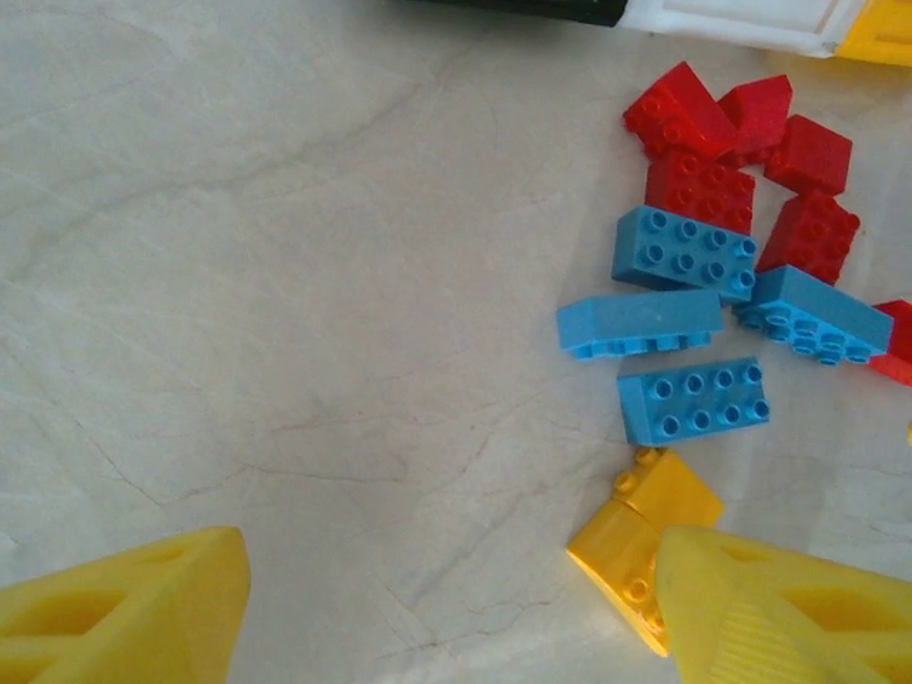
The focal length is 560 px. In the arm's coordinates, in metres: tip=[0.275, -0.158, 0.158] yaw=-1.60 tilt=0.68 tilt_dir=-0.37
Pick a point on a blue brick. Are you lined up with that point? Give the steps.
Blue brick: pixel (666, 250)
Spot straight below the gripper: (359, 492)
Error right in the picture ≈ 0.135 m
Error up in the picture ≈ 0.106 m
Picture right, in the arm's axes = (cos(yaw), sin(yaw)) = (cos(-1.60), sin(-1.60)) = (-0.029, -1.000)
Picture up, in the arm's axes = (-sin(yaw), cos(yaw)) = (1.000, -0.029)
Move = error right × picture right + error up × picture up = 0.135 × (-0.029, -1.000) + 0.106 × (1.000, -0.029) = (0.102, -0.138) m
New position = tip + move = (0.275, -0.158) + (0.102, -0.138) = (0.377, -0.296) m
Distance to move = √(0.102² + (-0.138)²) = 0.172 m
Lined up (within 0.02 m)? 0.172 ≥ 0.02, so no
